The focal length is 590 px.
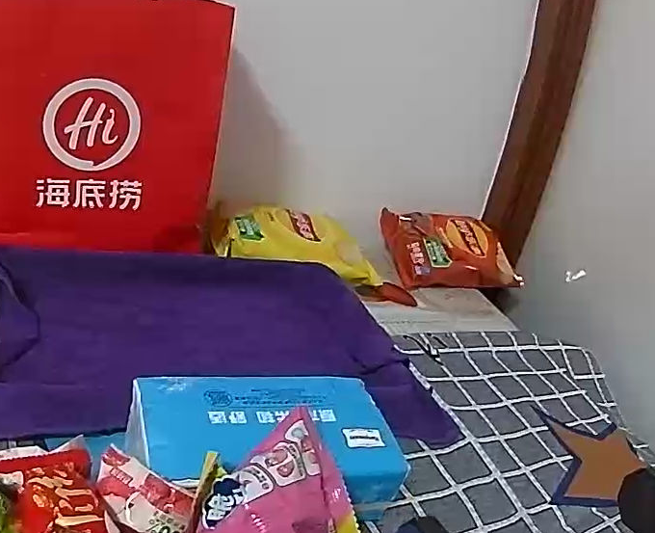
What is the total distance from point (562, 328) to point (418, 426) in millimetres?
425

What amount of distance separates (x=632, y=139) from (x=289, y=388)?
0.578 m

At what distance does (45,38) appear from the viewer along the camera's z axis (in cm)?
42.2

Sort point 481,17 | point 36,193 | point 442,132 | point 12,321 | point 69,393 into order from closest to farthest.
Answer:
point 69,393, point 12,321, point 36,193, point 481,17, point 442,132

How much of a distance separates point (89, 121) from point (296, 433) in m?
0.338

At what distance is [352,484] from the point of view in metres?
0.326

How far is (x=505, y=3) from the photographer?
2.350 feet

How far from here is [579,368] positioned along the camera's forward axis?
0.656 meters

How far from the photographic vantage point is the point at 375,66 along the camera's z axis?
689 mm

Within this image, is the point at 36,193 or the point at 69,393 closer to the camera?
the point at 69,393

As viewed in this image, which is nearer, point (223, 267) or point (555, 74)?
point (223, 267)

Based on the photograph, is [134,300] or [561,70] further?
[561,70]

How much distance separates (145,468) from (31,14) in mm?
367

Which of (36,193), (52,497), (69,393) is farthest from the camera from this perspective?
(36,193)

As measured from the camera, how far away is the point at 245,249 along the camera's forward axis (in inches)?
23.51

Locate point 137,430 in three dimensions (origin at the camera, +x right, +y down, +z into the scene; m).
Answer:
(-0.106, 0.093, 0.314)

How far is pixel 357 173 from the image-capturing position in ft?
2.460

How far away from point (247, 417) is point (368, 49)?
0.497 m

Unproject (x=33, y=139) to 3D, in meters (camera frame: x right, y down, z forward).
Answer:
(-0.244, -0.117, 0.457)

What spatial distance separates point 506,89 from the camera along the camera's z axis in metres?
0.784

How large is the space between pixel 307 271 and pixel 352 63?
261 mm

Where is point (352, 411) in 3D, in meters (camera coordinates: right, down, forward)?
(0.017, 0.088, 0.364)

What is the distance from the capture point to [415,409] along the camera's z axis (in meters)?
0.445
